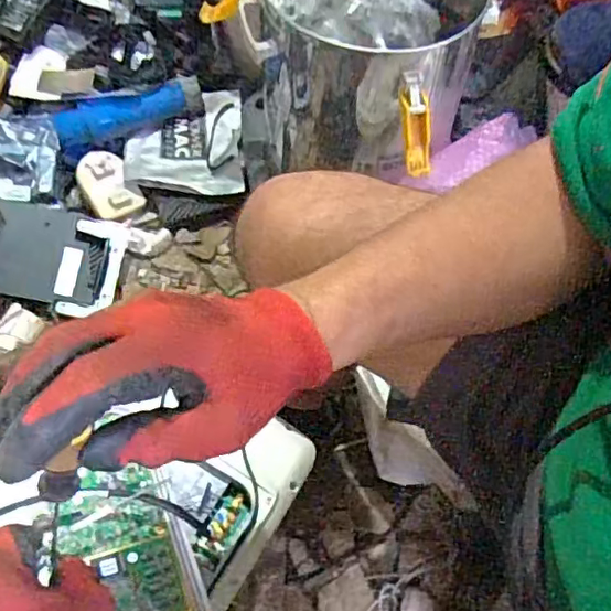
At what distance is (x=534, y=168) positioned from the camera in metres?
0.383

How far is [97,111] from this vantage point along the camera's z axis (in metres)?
1.047

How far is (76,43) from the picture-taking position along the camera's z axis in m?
1.076

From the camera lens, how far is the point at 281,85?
1.106m

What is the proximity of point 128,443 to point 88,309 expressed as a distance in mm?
703

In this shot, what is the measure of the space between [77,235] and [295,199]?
62.0cm

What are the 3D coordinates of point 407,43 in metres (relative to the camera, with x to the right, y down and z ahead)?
(0.138, -0.345, 0.837)

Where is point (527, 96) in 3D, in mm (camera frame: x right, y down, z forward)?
(395, -366, 1098)

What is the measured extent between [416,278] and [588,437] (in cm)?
12.7

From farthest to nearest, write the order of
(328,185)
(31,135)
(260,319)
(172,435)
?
(31,135)
(328,185)
(260,319)
(172,435)

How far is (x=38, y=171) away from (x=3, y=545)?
0.801 meters

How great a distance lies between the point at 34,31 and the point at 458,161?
725 millimetres

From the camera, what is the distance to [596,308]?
1.224ft

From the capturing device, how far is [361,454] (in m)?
0.877

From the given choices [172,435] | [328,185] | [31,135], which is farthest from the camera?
[31,135]

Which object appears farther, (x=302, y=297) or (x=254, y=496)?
(x=254, y=496)

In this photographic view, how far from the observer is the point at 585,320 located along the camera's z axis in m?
0.383

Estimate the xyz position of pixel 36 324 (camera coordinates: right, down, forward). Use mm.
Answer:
(-389, 31, 924)

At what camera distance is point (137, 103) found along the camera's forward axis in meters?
1.056

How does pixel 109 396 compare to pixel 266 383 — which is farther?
pixel 266 383

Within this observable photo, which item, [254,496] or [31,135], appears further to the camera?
[31,135]

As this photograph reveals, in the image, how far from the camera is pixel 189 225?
1.069m

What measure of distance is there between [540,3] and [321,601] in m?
0.984
